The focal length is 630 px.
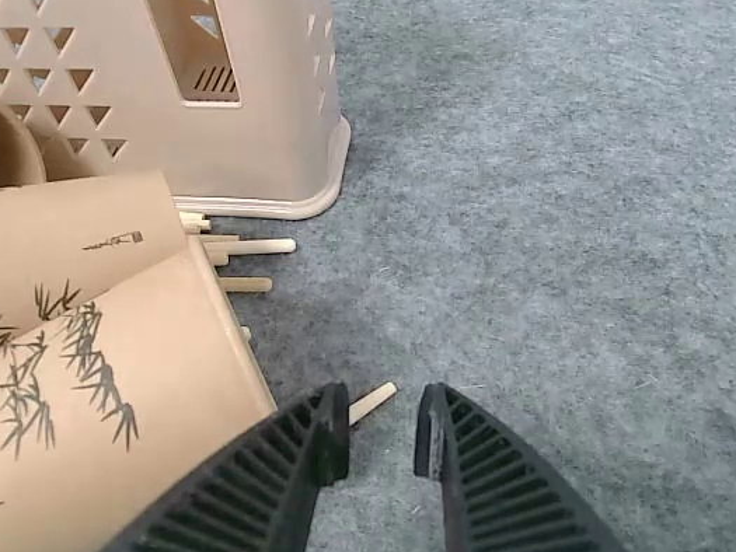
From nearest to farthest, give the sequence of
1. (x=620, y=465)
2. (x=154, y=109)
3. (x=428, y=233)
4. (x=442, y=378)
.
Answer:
(x=620, y=465)
(x=442, y=378)
(x=154, y=109)
(x=428, y=233)

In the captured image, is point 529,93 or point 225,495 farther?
point 529,93

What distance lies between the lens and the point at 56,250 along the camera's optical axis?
177mm

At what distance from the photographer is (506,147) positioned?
293 millimetres

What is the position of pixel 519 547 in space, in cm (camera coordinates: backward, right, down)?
(-8.4, 2.0, 3.6)

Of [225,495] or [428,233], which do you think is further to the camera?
[428,233]

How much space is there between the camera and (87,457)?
0.140 meters

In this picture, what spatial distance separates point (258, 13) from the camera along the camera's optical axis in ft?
0.664

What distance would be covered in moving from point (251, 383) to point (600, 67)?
26.9 cm

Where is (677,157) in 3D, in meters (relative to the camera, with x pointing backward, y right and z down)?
(-0.279, 0.139, -0.053)

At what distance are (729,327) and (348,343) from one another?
0.136 metres

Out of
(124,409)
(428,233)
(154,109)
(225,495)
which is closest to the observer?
(225,495)

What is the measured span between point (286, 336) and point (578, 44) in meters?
0.236

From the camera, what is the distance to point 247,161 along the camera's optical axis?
0.252 m

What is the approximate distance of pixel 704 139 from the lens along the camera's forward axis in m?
0.286

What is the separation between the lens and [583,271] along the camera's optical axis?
242 mm

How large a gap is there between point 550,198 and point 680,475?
125 mm

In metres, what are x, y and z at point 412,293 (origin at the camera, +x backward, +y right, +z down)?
(-0.241, 0.017, 0.007)

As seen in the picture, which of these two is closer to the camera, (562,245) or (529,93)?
(562,245)

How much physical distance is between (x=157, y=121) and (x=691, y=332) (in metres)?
0.210

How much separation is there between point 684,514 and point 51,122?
0.259m

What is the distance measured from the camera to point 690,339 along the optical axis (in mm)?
218

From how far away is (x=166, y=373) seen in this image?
0.147 metres
